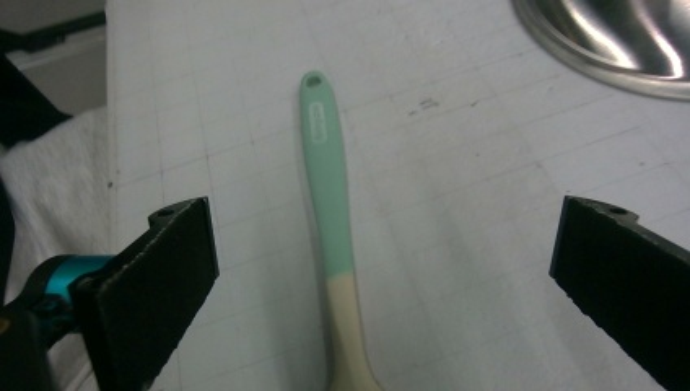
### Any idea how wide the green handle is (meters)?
Roughly 0.017 metres

